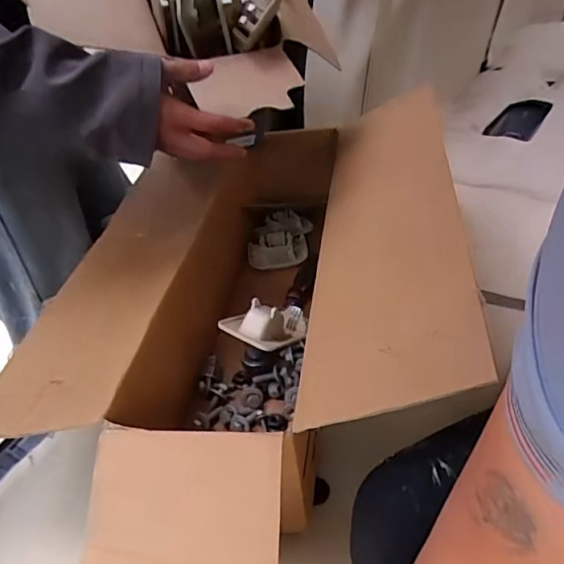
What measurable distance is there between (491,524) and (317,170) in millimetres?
770

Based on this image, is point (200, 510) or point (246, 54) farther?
point (246, 54)

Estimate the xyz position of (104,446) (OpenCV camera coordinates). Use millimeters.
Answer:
(-146, 136, 426)

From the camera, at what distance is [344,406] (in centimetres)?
39.4

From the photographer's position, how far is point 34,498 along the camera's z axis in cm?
56.2

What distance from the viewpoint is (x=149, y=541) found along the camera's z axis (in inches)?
15.57

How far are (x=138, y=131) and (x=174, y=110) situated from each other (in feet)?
0.142

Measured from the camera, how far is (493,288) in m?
0.794

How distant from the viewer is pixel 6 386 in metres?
0.522

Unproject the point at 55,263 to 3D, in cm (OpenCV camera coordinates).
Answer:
(-33.0, -2.7, 76.3)

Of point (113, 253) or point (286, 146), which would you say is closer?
point (113, 253)

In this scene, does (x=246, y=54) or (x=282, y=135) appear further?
(x=282, y=135)

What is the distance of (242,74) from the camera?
1.970ft

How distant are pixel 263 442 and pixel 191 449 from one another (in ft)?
0.195

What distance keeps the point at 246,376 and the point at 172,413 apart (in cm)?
11.9

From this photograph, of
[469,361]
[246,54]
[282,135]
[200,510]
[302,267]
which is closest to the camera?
[469,361]

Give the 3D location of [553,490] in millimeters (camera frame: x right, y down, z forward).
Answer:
(115, 88, 213)

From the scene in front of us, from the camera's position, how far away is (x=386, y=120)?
2.764 feet

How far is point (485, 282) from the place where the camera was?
79.9 centimetres

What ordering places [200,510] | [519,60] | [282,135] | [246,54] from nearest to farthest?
[200,510]
[246,54]
[282,135]
[519,60]

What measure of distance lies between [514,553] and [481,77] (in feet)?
4.572

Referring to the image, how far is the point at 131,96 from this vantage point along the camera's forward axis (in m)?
0.512

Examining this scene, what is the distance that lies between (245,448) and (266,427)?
17.8 cm
